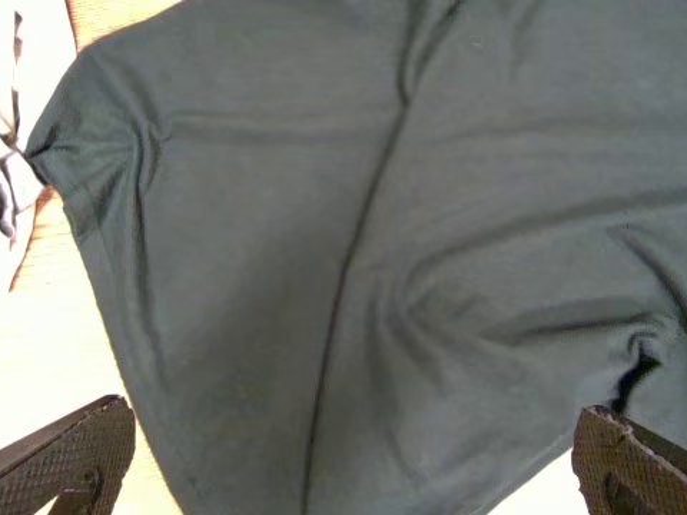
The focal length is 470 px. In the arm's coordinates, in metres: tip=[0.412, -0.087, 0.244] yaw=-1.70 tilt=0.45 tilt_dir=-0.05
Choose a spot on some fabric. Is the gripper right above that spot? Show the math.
Fabric: at (438, 212)
Spot straight below the gripper: (367, 301)
Error right in the picture ≈ 0.051 m
Error up in the picture ≈ 0.065 m
Picture right, in the arm's axes = (cos(yaw), sin(yaw)) = (cos(-1.70), sin(-1.70)) = (-0.129, -0.992)
Picture up, in the arm's axes = (-sin(yaw), cos(yaw)) = (0.992, -0.129)
Move = error right × picture right + error up × picture up = 0.051 × (-0.129, -0.992) + 0.065 × (0.992, -0.129) = (0.058, -0.059) m
New position = tip + move = (0.412, -0.087) + (0.058, -0.059) = (0.470, -0.146) m
Length of the move = √(0.058² + (-0.059)²) = 0.083 m
Lined up (within 0.02 m)? 0.083 ≥ 0.02, so no
